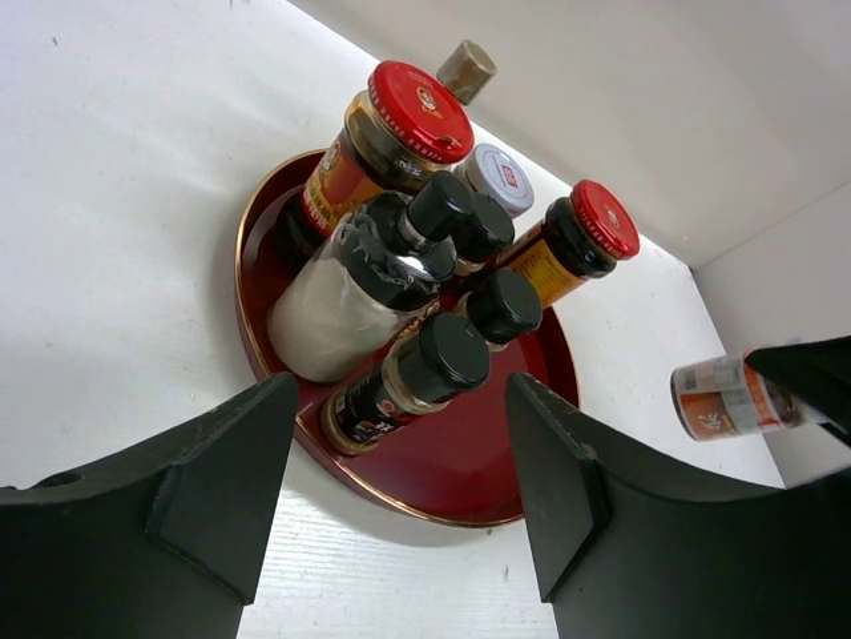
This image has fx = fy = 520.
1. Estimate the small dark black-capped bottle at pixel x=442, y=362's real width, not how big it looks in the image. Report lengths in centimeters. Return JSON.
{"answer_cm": 3.4}
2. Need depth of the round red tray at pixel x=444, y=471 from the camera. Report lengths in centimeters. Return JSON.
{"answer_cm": 33.8}
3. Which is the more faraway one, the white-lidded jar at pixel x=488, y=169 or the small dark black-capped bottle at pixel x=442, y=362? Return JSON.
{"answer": "white-lidded jar"}
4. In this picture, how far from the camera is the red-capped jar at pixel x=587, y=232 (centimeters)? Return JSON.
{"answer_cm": 34.9}
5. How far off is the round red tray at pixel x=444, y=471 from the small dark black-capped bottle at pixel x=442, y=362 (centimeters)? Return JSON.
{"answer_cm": 13.5}
